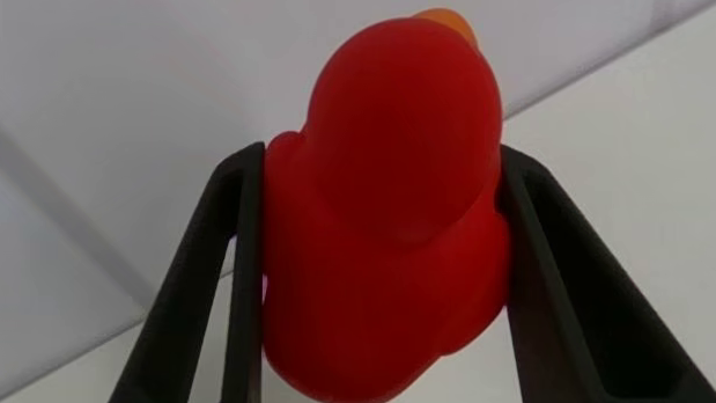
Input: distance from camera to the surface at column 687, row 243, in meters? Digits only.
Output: 0.456
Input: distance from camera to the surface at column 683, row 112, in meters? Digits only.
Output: 0.509
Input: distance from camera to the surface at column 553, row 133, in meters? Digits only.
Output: 0.520
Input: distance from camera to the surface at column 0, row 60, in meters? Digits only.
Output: 0.323
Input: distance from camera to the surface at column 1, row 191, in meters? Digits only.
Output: 0.374
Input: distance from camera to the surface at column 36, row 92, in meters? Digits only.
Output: 0.343
